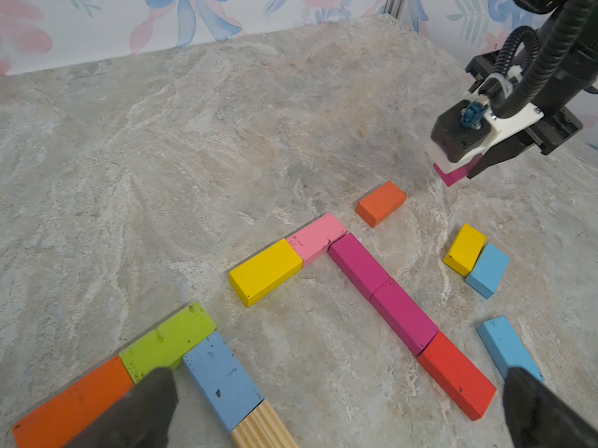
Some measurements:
how far up or down should you move the gripper, in its own frame, to line up on the orange block at 45,430 (cm)? Round it. Just the number. Use signs: + is up.
=> -13
Distance the end effector must still advance to come level with the orange block at 45,430 (cm)? Round it. Just the number.
=> 6
Lateral offset direction of the orange block at 45,430 relative to the TCP: left or right?
=> left
How far must the fingertips go to be at the red block at 468,387 (cm)? Round it. Just the number.
=> 24
how far is the gripped yellow block at 267,270 away from the gripper tips
Answer in cm. Round it. Just the number.
=> 22
